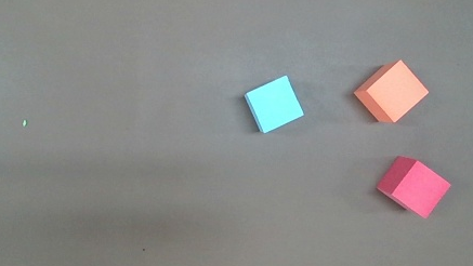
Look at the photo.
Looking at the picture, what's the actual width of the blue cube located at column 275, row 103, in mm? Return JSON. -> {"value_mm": 64}
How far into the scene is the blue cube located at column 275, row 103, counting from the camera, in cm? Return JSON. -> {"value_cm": 56.5}
